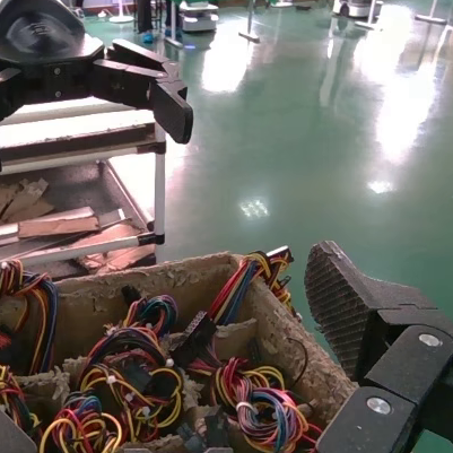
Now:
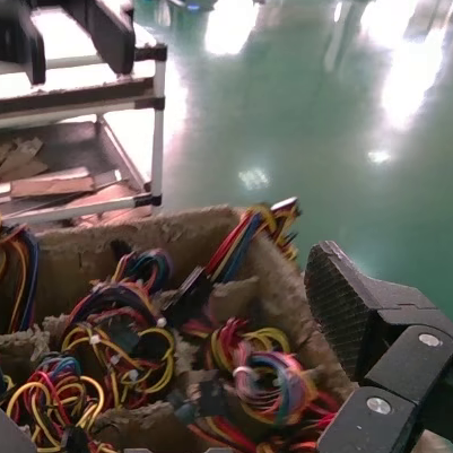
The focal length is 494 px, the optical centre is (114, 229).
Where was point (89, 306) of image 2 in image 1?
[105, 349]
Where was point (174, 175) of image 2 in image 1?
[176, 211]
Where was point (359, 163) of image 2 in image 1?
[356, 195]
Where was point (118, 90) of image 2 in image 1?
[120, 136]
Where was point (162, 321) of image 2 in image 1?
[170, 361]
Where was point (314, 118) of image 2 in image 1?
[311, 152]
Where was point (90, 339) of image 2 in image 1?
[107, 379]
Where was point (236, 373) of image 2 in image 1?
[238, 408]
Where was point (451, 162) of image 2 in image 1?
[447, 193]
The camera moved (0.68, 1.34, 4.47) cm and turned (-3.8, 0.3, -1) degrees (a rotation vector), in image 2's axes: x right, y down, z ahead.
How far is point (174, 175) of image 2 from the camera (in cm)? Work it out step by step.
Match in image 1: (176, 211)
Lens distortion: small
Corrected for the turn = (176, 211) rotated by (3.8, -0.3, 1) degrees = (174, 179)
Shift in y = 179 - 175 = 4 px, too small to triangulate
Depth by eye ~ 240.9 cm
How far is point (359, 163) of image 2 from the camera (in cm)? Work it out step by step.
Match in image 1: (356, 195)
Lens distortion: small
Corrected for the turn = (356, 195) rotated by (3.8, -0.3, 1) degrees = (355, 166)
Shift in x = 355 - 359 = -4 px, too small to triangulate
Depth by eye ~ 245.8 cm
